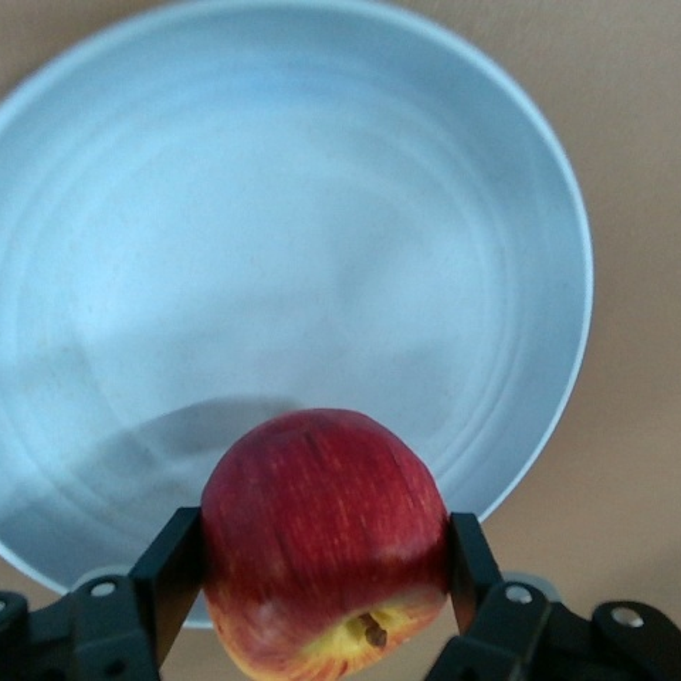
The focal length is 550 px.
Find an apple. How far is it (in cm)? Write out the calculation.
Location: (325, 517)
Edge pixels: (205, 547), (446, 541)
Size in pixels = sqrt((446 - 205)^2 + (547 - 541)^2) = 241 px
Real size ≈ 6.2 cm
Distance = focal length * real size / size in pixels = 550 * 6.2 / 241 = 14.1 cm
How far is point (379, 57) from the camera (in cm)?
14.2
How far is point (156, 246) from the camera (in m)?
0.154
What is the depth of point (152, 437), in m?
0.179
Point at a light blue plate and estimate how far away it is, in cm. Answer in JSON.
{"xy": [247, 212], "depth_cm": 15.7}
